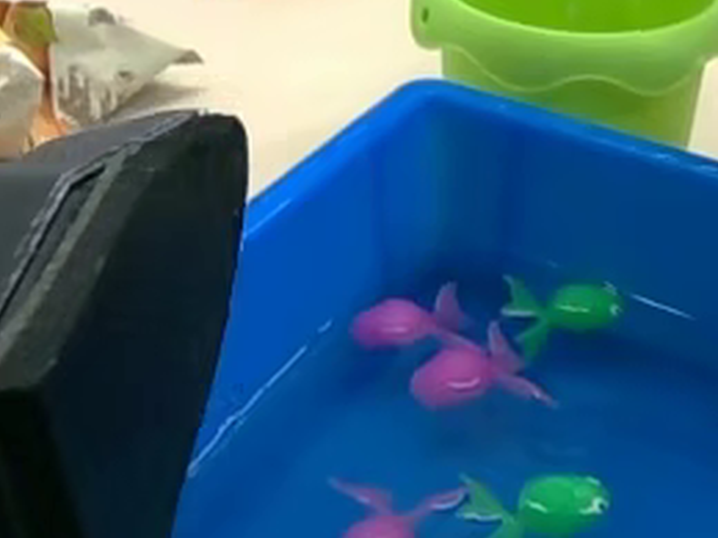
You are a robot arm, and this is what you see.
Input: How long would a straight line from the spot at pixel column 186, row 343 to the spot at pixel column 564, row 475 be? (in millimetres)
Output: It's about 221 millimetres.
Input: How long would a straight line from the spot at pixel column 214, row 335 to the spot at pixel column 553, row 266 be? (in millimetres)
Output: It's about 254 millimetres.
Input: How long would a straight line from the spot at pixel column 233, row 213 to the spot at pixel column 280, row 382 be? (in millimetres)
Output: It's about 223 millimetres.
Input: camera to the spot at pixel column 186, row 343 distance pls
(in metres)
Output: I'd say 0.084 metres.
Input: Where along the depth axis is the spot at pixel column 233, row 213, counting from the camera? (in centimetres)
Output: The camera is 9.9 centimetres from the spot at pixel column 233, row 213.
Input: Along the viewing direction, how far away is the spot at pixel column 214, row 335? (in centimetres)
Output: Maybe 9.4 centimetres.
